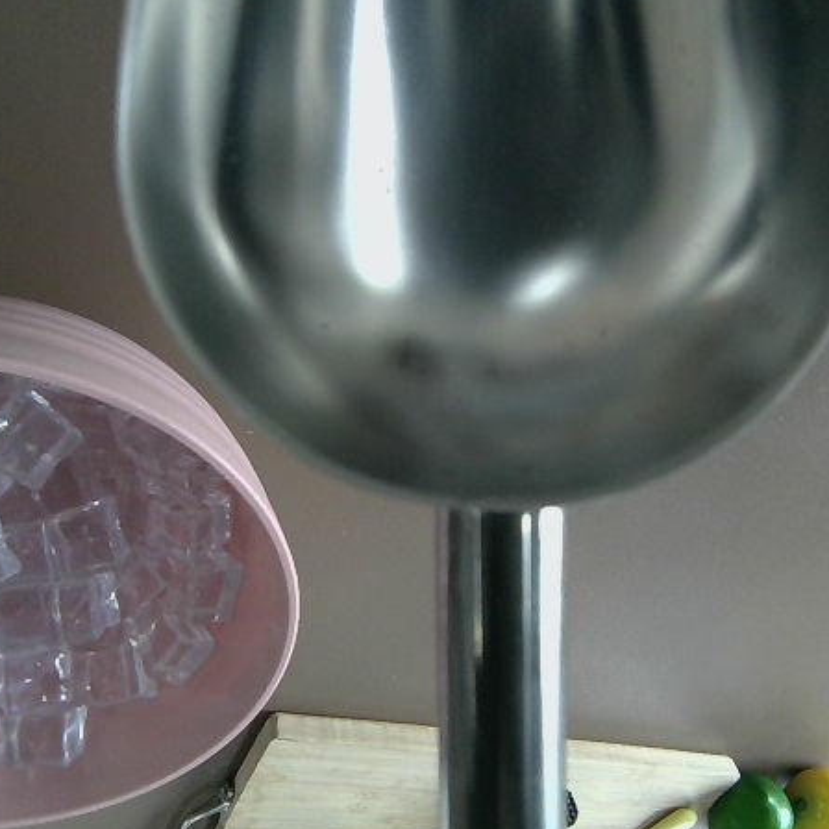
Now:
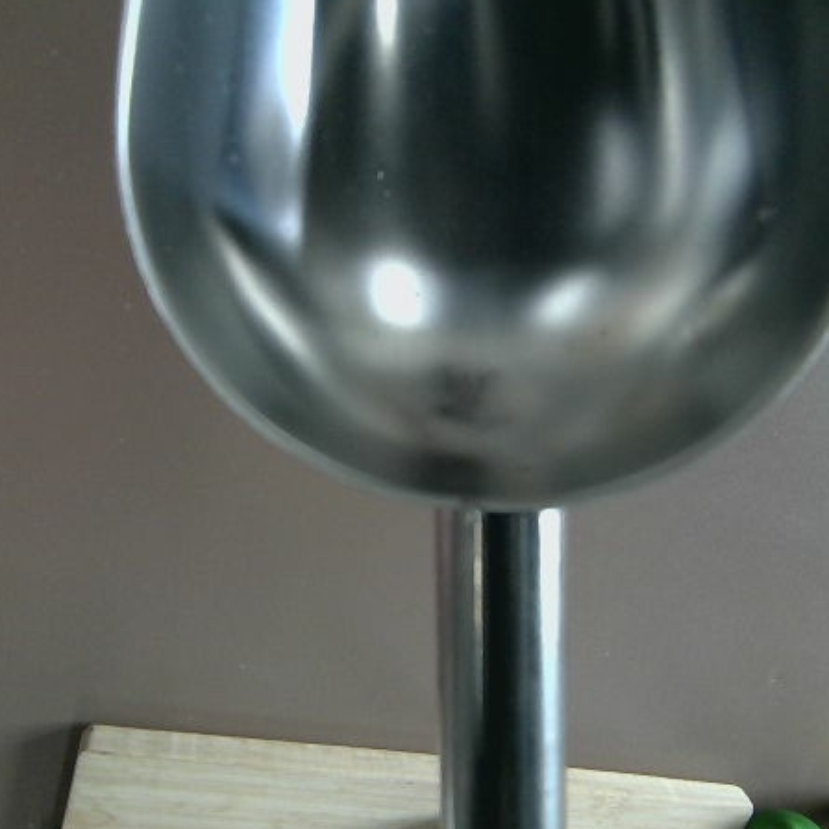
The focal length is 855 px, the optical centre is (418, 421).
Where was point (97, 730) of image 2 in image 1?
[280, 718]
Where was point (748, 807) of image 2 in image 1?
[735, 774]
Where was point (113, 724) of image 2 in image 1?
[292, 713]
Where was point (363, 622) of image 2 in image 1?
hidden
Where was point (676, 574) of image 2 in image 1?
[731, 626]
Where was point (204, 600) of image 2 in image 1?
[378, 636]
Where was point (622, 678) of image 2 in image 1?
[669, 690]
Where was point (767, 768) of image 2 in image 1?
[754, 746]
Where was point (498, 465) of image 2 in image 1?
moved
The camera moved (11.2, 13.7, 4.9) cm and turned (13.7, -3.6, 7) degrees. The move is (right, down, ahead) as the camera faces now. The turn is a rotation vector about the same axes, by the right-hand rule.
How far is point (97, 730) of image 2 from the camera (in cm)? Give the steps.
In image 1: (280, 718)
Lens distortion: small
Without the rotation = (280, 718) rotated by (-13.7, 3.6, -7) degrees = (376, 983)
Parallax in x = 376 - 97 = 279 px
Pixels from centre = 376 - 418 = -42 px
Depth = (focal length * move right - pixels from centre * move ahead) / parallax = (855 * 11.2 - (-42) * 4.9) / 279 = (9576 - (-205.8)) / 279 = 9781.8 / 279 = 35.1 cm
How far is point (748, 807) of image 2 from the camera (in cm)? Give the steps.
In image 1: (735, 774)
Lens distortion: small
Without the rotation = (735, 774) rotated by (-13.7, 3.6, -7) degrees = (910, 1005)
Parallax in y = 1005 - 807 = 198 px
Pixels from centre = 1005 - 421 = 584 px
Depth = (focal length * move down - pixels from centre * move ahead) / parallax = (855 * 13.7 - 584 * 4.9) / 198 = (11713.5 - 2861.6) / 198 = 8851.9 / 198 = 44.7 cm
